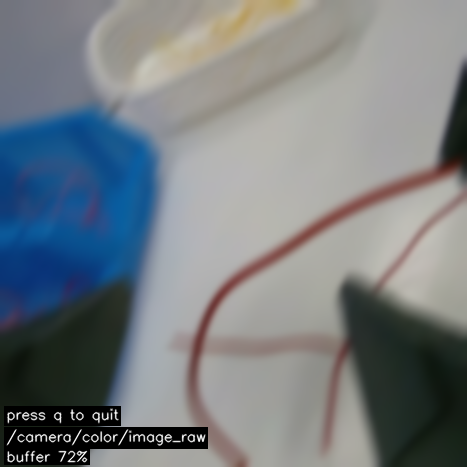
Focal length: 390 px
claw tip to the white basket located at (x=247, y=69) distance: 0.398 metres
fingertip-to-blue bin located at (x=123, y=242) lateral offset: left 0.120 metres
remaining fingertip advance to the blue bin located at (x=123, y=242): 0.164 metres
